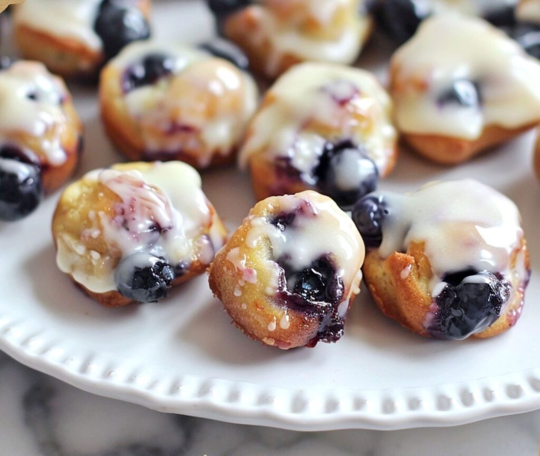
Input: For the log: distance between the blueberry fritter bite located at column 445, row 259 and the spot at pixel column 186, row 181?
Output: Measured in 3D, the distance from the blueberry fritter bite located at column 445, row 259 to the spot at pixel column 186, row 181 is 2.3 inches.
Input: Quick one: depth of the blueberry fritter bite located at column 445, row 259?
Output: The blueberry fritter bite located at column 445, row 259 is at a depth of 8.3 inches.
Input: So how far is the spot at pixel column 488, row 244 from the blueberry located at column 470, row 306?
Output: The spot at pixel column 488, row 244 and the blueberry located at column 470, row 306 are 0.6 inches apart.
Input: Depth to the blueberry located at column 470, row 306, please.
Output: The depth at the blueberry located at column 470, row 306 is 8.0 inches.
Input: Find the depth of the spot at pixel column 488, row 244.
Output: The distance from the camera to the spot at pixel column 488, row 244 comes out to 8.3 inches.
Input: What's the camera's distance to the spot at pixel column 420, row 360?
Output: Seen from the camera, the spot at pixel column 420, row 360 lies at a depth of 8.3 inches.
